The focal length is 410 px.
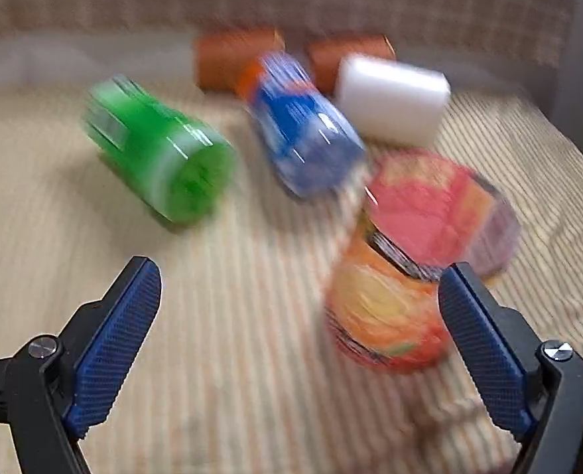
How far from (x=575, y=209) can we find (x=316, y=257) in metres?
0.29

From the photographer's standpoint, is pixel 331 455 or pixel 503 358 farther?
pixel 331 455

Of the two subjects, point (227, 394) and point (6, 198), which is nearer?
point (227, 394)

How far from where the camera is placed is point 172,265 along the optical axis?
0.840 ft

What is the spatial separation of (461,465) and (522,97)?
52.1 cm

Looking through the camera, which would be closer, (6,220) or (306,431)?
(306,431)

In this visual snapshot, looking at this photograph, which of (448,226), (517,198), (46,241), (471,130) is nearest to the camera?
(448,226)

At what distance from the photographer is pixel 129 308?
0.314 feet

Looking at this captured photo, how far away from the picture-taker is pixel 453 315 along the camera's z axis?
10.6 centimetres

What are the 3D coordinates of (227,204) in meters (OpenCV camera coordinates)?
(-0.047, -0.023, 0.299)

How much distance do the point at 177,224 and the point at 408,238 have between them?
0.555 ft

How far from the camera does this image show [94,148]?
31.8cm

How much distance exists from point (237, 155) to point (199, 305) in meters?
0.15

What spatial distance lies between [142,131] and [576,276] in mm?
360

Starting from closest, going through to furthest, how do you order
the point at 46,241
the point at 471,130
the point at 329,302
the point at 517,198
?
the point at 329,302 < the point at 46,241 < the point at 517,198 < the point at 471,130

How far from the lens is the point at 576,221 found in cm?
33.4

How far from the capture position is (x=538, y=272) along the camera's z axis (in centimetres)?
29.0

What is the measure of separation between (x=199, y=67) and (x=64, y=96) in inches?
5.99

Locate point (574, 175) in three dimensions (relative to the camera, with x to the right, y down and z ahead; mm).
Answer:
(331, -56, 393)

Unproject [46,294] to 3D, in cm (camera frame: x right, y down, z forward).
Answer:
(-15.2, 4.3, 22.3)

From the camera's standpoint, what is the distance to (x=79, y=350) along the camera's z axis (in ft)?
0.25

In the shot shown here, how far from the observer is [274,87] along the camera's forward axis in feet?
1.03

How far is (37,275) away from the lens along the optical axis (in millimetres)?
229
